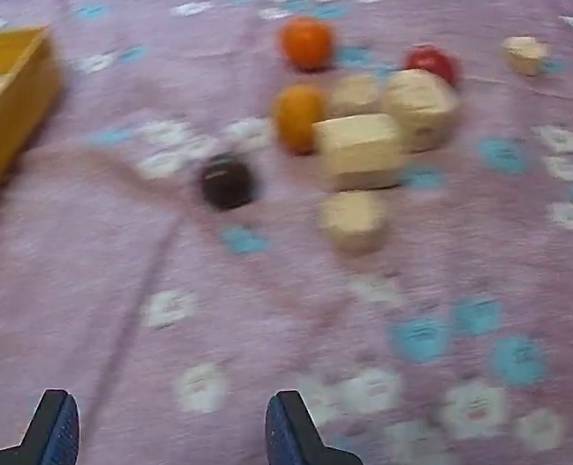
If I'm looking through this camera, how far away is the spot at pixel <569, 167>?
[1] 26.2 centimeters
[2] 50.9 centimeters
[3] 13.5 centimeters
1
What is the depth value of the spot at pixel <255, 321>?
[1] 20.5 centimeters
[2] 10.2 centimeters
1
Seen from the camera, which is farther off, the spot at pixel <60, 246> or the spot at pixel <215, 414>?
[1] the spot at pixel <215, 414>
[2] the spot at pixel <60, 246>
2
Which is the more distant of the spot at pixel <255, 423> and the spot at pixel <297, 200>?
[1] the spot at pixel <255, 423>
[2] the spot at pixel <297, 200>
2
